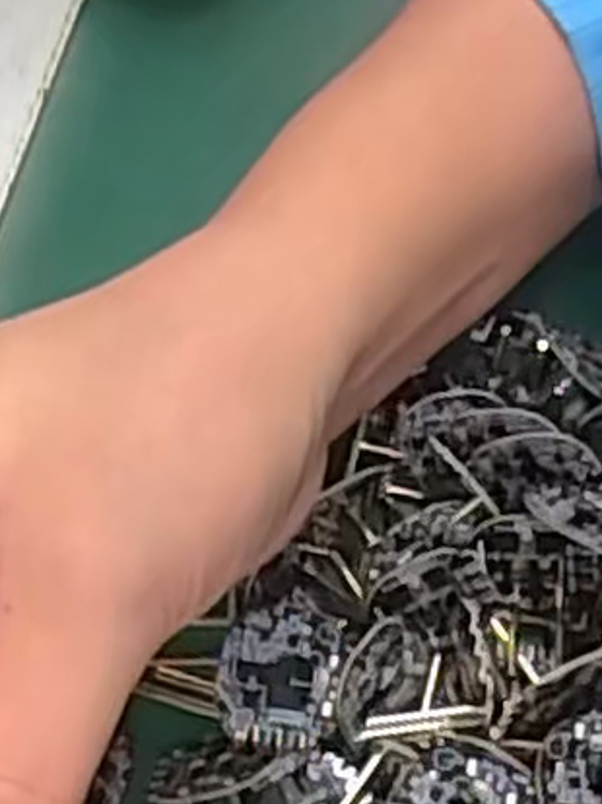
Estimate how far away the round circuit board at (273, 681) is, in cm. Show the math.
Opposite edges: (289, 595), (288, 745)
Physical size: about 2.6 cm
Size in pixels = sqrt((289 - 288)^2 + (745 - 595)^2) = 150 px
Focal length: about 1330 px
Depth = focal length * physical size / size in pixels = 1330 * 2.6 / 150 = 23.1 cm
